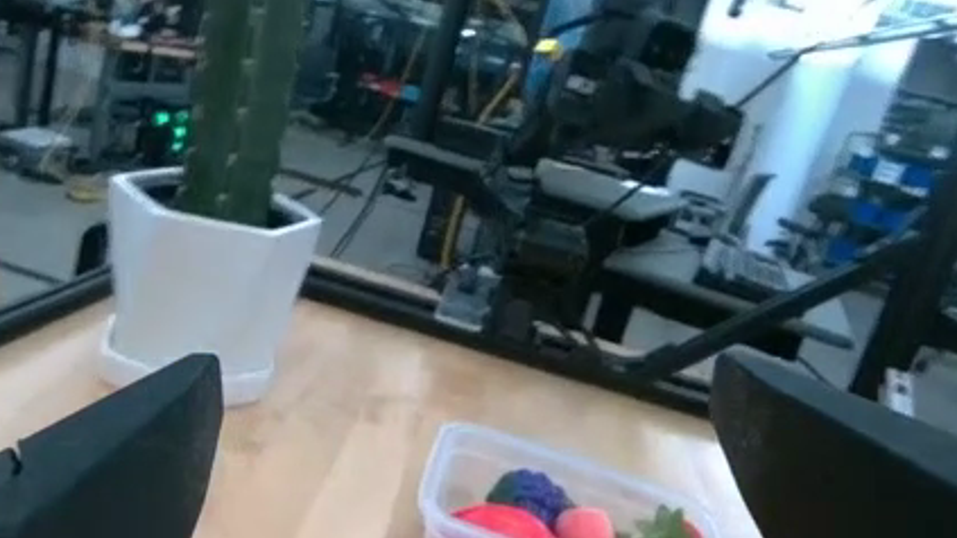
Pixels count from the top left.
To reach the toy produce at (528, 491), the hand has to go right.
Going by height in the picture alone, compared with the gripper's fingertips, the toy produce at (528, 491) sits lower.
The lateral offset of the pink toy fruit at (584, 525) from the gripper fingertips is 0.087 meters right.
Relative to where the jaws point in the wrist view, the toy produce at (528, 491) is 0.210 meters down.
